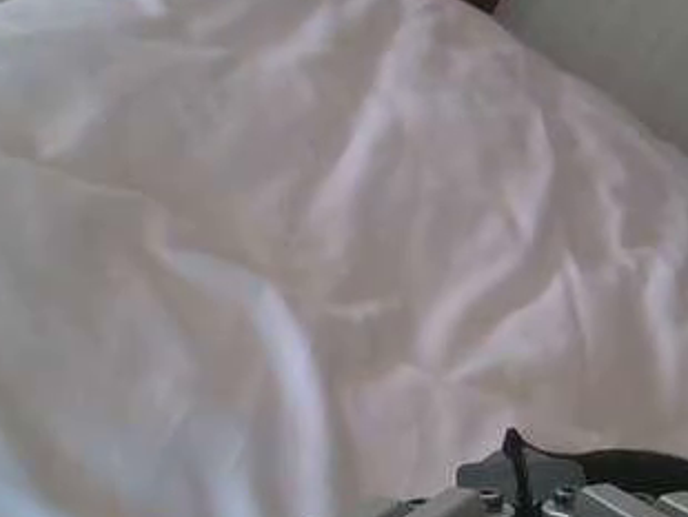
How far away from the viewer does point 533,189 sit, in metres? roughly 0.837 metres
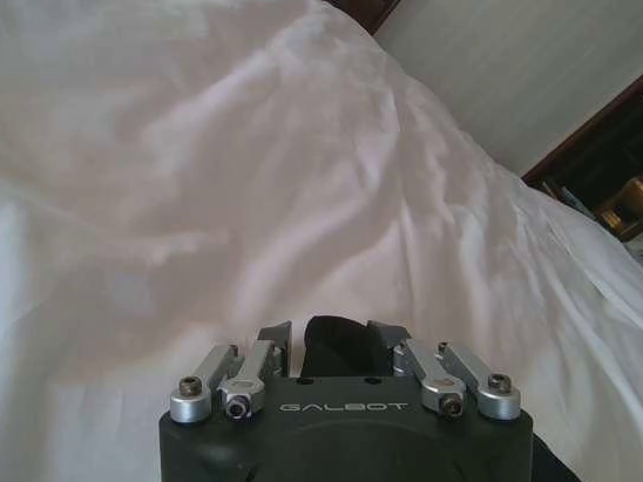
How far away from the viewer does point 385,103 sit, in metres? roughly 0.729 metres
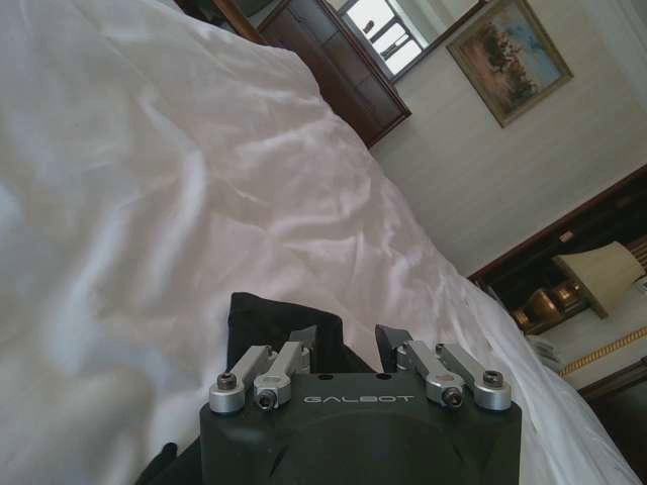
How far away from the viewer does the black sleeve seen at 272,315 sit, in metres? roughly 0.291 metres
